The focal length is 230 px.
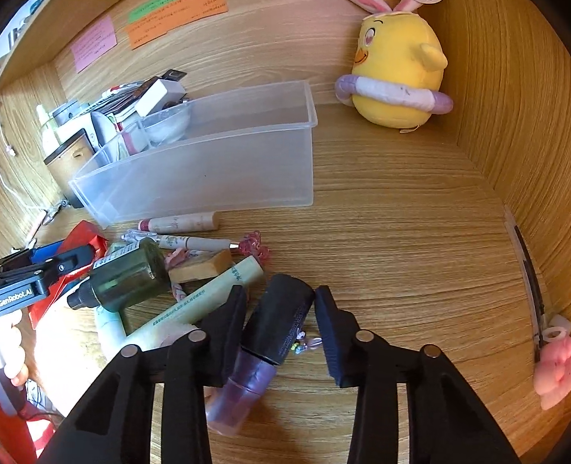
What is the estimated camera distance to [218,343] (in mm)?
74

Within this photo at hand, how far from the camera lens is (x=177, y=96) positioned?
1.088ft

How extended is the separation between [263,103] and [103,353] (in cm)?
31.3

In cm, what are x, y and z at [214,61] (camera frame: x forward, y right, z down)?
(31.3, -12.3, -30.5)

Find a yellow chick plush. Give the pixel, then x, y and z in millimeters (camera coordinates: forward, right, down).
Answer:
(398, 67), at (183, 126, -181)

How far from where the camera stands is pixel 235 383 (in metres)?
0.09

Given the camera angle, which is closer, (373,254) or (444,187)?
(373,254)

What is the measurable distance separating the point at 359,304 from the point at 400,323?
0.091ft

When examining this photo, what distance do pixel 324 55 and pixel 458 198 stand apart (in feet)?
1.02

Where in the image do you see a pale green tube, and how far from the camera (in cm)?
[201,302], 12.0 cm

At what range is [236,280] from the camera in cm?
12.6

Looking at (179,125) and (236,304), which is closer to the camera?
(236,304)

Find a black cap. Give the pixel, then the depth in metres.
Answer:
(271, 335), 0.098 metres

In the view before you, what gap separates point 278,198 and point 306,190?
0.080ft

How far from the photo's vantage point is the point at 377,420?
0.04m

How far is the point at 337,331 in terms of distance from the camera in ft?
0.27

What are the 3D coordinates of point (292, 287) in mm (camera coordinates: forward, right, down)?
(113, 4, 28)

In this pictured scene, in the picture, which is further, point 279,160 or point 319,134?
point 319,134

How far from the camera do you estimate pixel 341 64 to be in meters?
0.31

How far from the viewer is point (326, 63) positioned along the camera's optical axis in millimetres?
310
